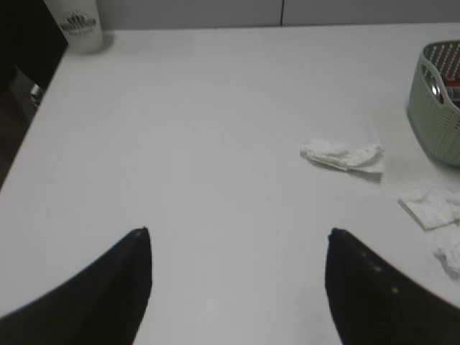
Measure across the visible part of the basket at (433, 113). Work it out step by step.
Real size: about 15.8 cm
Edge pixels: (434, 43), (434, 157)
Size in the image = 157 - 43 = 114 px
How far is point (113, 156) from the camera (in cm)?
46.9
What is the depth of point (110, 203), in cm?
42.1
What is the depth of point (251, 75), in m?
0.587
